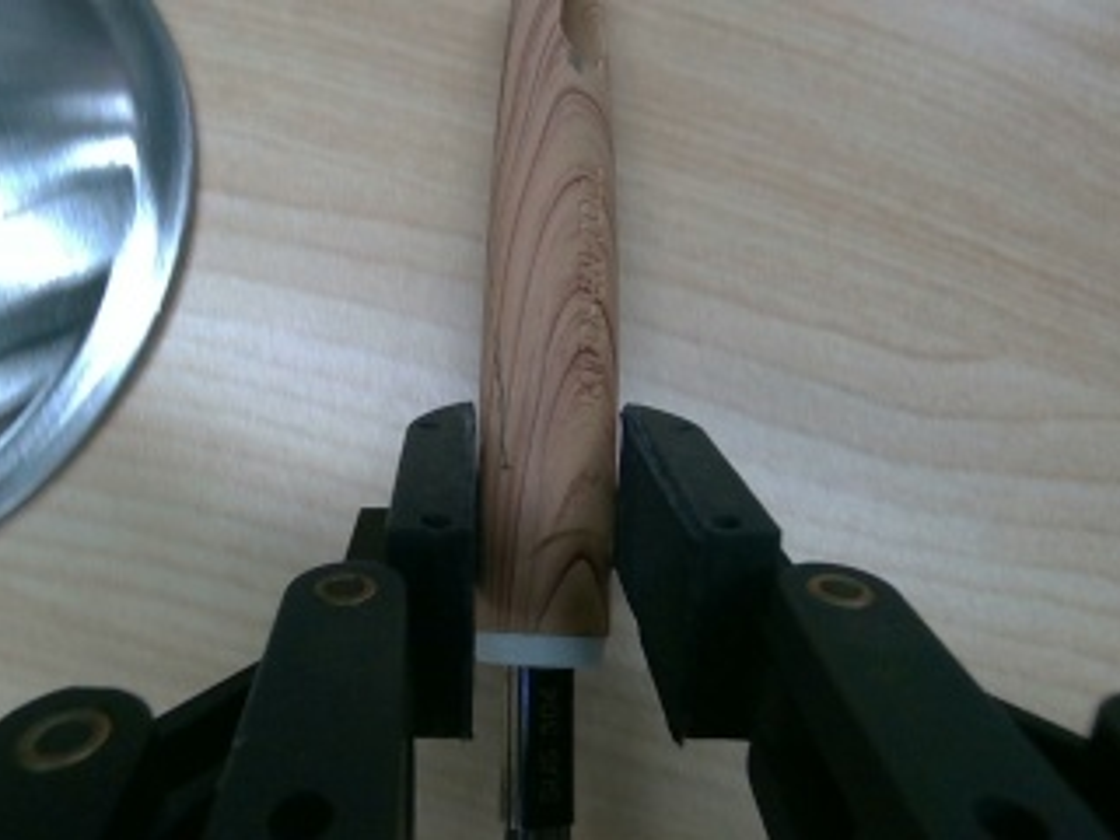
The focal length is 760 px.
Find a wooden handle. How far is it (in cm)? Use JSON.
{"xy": [551, 316], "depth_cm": 9.3}
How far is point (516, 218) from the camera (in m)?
0.095
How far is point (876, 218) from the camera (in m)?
0.134
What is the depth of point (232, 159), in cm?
13.7
